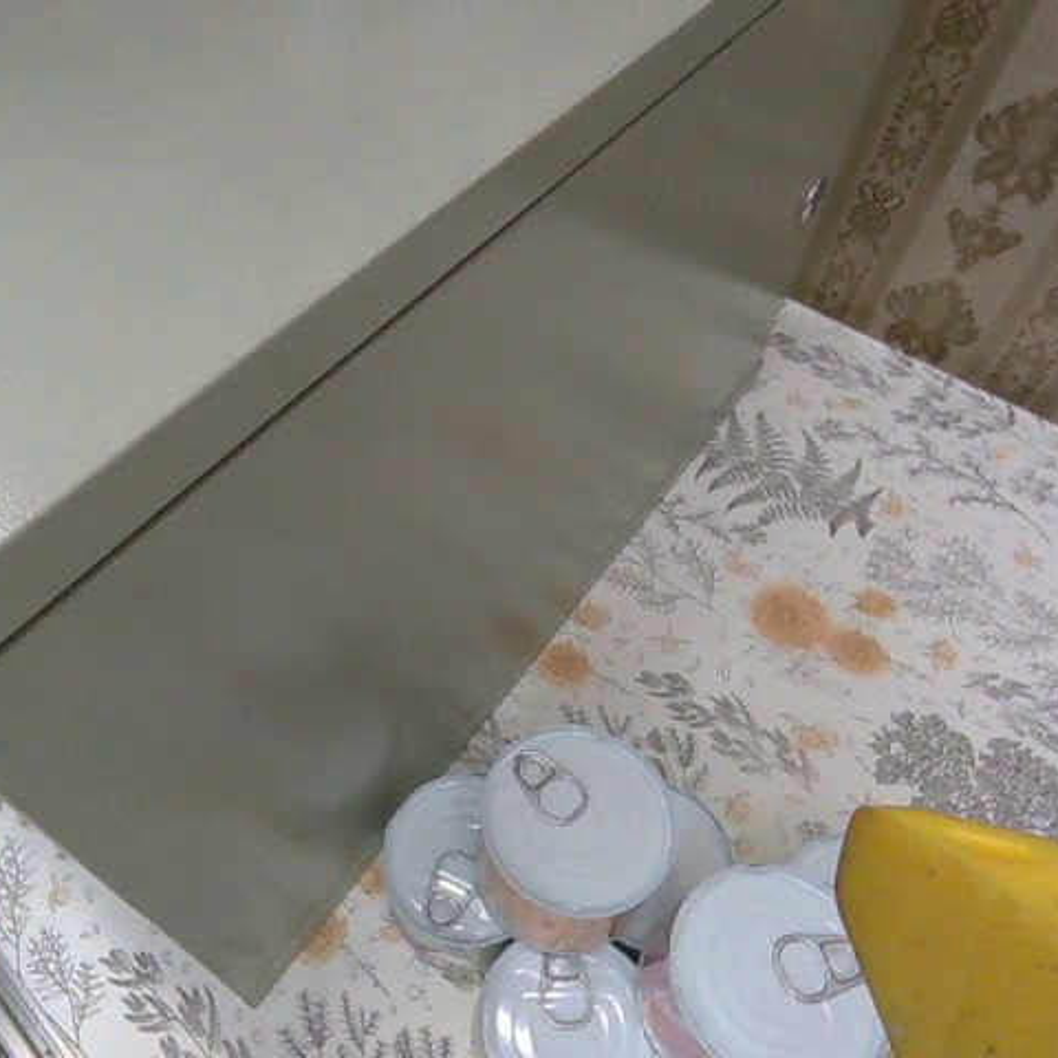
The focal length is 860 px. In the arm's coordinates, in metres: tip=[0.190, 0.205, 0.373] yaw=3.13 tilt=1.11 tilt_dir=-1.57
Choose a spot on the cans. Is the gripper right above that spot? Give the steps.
Cans: at (576, 821)
Where the gripper would land: (416, 885)
Error right in the image ≈ 0.058 m
Error up in the image ≈ 0.086 m
Image right, in the arm's axes = (cos(yaw), sin(yaw)) = (cos(3.13), sin(3.13)) = (-1.000, 0.012)
Image up, in the arm's axes = (-sin(yaw), cos(yaw)) = (-0.012, -1.000)
Move = error right × image right + error up × image up = 0.058 × (-1.000, 0.012) + 0.086 × (-0.012, -1.000) = (-0.059, -0.085) m
New position = tip + move = (0.190, 0.205) + (-0.059, -0.085) = (0.131, 0.120) m
Distance to move = √((-0.059)² + (-0.085)²) = 0.103 m
Lined up (within 0.02 m)? 0.103 ≥ 0.02, so no
